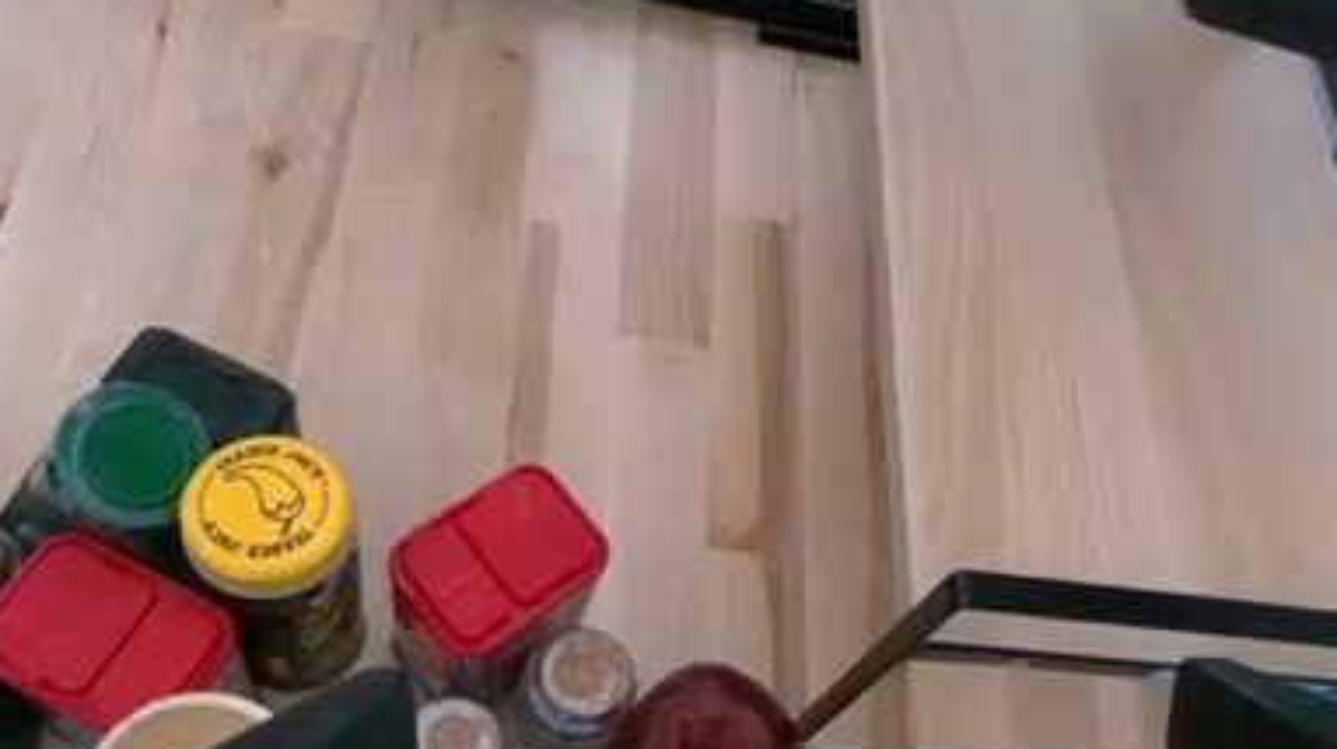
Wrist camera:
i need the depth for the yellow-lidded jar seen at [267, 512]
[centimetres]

Its depth is about 33.3 centimetres.

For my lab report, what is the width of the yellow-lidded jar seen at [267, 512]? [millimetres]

Something like 46 millimetres.

